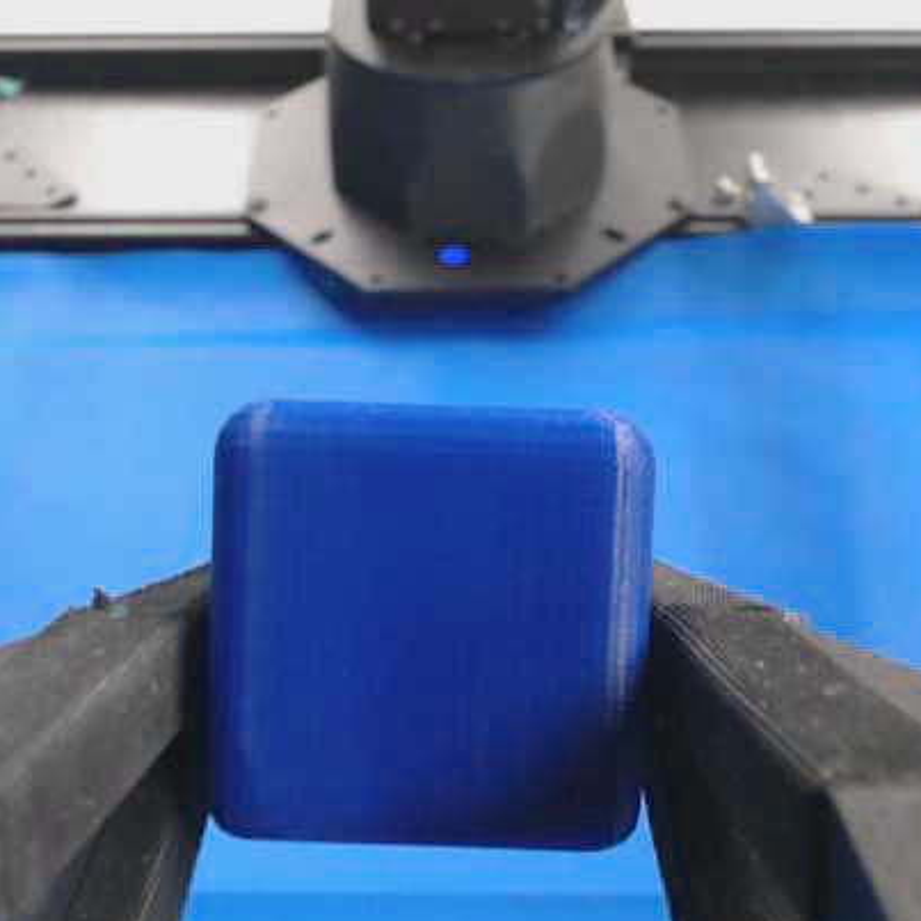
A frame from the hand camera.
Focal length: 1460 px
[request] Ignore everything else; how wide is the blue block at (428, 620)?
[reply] about 1.6 inches
